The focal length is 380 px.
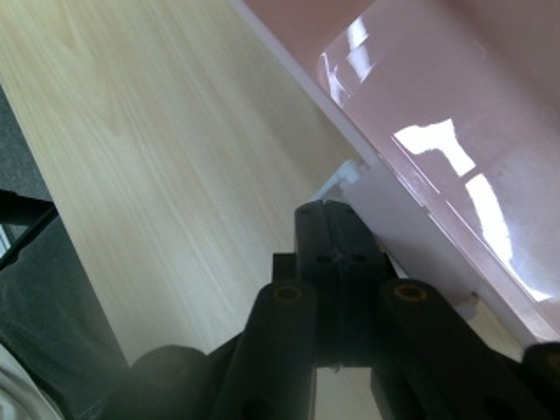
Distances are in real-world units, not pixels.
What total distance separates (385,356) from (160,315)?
200mm

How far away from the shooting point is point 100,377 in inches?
13.79

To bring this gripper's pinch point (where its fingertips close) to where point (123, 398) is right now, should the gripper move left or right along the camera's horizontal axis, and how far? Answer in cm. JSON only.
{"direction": "left", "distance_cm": 3.4}

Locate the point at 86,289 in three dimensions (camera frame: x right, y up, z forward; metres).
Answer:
(-0.169, -0.070, 0.338)

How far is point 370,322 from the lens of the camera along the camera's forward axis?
8.4cm

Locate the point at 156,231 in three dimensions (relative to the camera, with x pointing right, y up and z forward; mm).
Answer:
(-79, -14, 246)

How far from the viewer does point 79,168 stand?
0.267m

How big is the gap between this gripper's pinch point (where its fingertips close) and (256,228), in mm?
115

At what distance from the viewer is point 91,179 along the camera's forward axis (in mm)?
263

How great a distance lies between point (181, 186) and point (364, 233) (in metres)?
0.168

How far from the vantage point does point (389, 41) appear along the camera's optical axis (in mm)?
198

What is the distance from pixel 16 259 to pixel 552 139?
1.526ft

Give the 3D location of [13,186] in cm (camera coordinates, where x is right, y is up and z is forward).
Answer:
(-75.5, 6.7, 109.4)

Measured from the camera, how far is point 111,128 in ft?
0.847

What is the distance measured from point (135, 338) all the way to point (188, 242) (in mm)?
75

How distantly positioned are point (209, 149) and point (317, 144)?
0.223 feet

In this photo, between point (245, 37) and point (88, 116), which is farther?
point (88, 116)

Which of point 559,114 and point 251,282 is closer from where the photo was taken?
point 559,114

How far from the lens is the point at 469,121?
186mm

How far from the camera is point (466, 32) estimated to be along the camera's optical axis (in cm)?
18.6

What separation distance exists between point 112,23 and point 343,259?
0.256 meters

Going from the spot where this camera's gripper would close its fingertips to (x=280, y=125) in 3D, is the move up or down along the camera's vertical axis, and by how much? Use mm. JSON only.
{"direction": "up", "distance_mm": 55}

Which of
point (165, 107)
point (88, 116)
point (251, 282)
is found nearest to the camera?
point (251, 282)

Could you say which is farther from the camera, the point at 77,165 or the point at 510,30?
the point at 77,165

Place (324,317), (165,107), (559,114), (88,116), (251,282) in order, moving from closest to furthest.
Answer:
(324,317) → (559,114) → (251,282) → (165,107) → (88,116)

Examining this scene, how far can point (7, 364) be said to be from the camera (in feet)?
1.160

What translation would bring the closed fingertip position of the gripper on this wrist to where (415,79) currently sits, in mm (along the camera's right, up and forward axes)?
(58, 74, 82)
